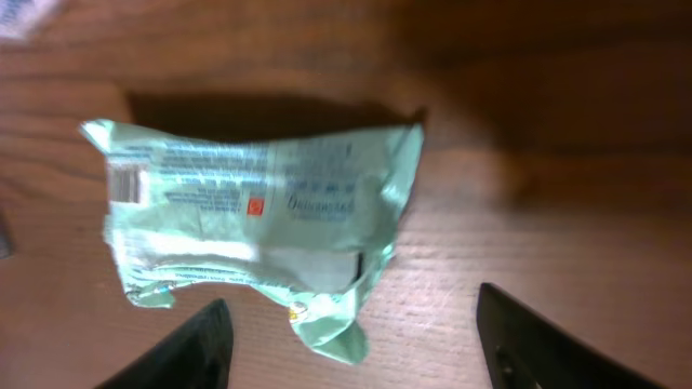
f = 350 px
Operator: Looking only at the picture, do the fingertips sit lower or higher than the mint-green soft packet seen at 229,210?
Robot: In the picture, the fingertips appear lower than the mint-green soft packet seen at 229,210.
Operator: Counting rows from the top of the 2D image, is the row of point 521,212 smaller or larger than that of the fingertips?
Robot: The row number is smaller for point 521,212.
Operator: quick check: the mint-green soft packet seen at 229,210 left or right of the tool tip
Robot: Looks like left.
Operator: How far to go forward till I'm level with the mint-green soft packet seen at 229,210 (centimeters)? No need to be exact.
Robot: That'd be 2cm.
